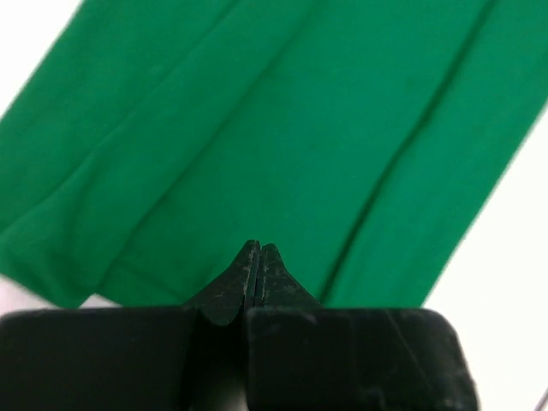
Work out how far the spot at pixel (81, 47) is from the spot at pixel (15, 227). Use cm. Close to 8.2 cm.
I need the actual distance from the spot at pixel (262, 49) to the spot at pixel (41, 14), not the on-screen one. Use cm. It's about 9.6 cm.
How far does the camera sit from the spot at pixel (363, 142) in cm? 19.2 cm, roughly.
